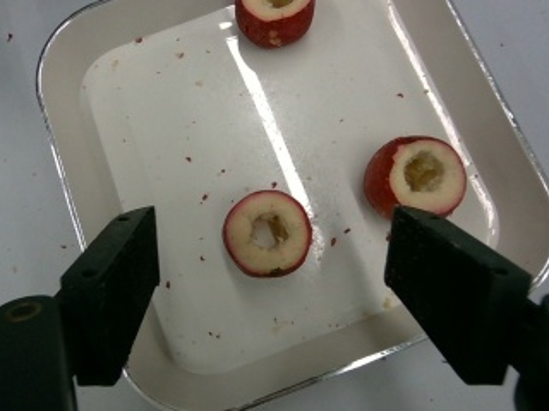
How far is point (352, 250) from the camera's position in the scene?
13.8 cm

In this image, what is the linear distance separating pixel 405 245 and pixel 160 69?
0.374 feet

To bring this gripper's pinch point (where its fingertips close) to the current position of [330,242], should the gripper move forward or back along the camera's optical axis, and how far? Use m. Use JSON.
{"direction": "forward", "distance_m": 0.026}

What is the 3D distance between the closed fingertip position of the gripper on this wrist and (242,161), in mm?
38

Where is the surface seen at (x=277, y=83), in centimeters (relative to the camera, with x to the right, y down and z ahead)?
(0.1, -4.8, 14.7)

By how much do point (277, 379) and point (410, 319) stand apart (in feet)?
0.159

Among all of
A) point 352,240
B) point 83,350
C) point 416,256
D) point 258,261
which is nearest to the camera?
point 83,350

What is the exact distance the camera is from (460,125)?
14.6 cm

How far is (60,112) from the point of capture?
0.432ft

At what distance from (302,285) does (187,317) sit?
0.043m

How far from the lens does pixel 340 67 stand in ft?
0.491

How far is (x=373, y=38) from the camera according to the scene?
15.3cm

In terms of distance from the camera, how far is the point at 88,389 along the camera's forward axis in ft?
0.412

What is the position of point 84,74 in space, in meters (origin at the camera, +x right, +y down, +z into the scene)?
(-0.077, -0.053, 0.144)

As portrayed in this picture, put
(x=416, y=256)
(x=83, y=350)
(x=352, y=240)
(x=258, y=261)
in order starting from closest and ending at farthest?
1. (x=83, y=350)
2. (x=416, y=256)
3. (x=258, y=261)
4. (x=352, y=240)

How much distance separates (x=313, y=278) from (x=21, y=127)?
13.0cm

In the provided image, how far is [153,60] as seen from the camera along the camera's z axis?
0.146 m

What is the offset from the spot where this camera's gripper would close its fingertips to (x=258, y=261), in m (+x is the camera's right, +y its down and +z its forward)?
(-0.003, 0.011, 0.005)

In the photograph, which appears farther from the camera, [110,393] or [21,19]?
[21,19]

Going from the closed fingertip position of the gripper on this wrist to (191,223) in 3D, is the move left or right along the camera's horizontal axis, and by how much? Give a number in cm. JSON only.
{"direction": "left", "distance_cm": 2.9}

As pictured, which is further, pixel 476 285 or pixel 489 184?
pixel 489 184

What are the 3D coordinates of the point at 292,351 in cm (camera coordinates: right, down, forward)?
(0.6, 5.1, 13.0)

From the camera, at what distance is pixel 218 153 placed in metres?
0.141

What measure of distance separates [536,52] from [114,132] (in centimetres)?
17.1

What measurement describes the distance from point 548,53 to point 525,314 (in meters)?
0.137

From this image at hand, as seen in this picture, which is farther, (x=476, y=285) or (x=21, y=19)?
(x=21, y=19)

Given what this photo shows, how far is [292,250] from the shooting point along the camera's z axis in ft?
0.390
